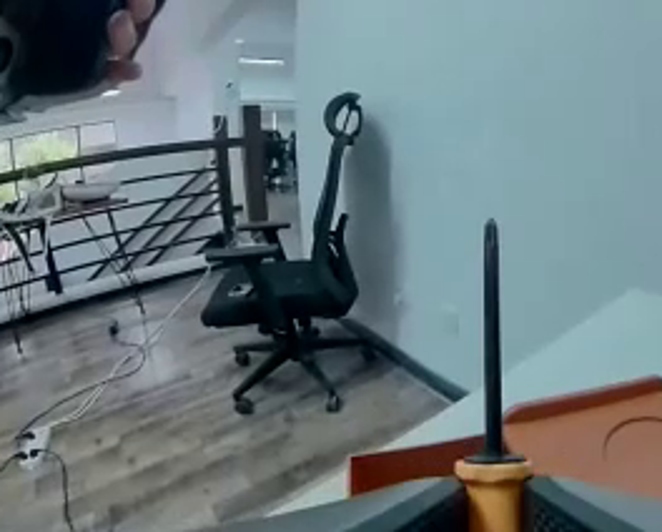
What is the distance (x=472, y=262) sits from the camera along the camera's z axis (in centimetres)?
114.2

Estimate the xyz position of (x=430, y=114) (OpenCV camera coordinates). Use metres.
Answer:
(0.298, -0.511, 1.203)

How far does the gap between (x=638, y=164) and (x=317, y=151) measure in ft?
5.275

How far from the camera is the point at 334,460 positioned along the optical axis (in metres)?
1.285

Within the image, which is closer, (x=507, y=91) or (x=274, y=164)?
(x=507, y=91)

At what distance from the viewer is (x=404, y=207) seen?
1419 millimetres

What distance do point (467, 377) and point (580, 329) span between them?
2.990ft

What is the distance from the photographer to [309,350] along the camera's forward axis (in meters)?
1.737

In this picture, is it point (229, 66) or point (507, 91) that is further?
point (229, 66)

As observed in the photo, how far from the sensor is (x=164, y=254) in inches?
148.66

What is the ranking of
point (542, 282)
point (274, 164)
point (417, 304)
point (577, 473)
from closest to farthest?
1. point (577, 473)
2. point (542, 282)
3. point (417, 304)
4. point (274, 164)

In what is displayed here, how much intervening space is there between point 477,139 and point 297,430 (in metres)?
1.233

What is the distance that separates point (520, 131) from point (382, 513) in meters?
1.020

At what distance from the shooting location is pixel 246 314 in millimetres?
1486

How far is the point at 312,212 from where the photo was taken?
2.201 metres

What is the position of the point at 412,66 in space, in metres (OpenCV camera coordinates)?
(0.237, -0.695, 1.240)

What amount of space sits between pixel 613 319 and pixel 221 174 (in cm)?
365.3

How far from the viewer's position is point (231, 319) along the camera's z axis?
58.55 inches

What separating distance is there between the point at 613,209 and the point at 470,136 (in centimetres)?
50.8

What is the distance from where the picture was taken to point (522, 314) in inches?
38.57

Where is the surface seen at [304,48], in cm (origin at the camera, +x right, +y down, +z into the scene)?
(-20.1, -112.1, 196.3)

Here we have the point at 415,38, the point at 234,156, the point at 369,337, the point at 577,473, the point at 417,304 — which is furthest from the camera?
the point at 234,156

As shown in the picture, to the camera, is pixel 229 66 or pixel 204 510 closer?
pixel 204 510
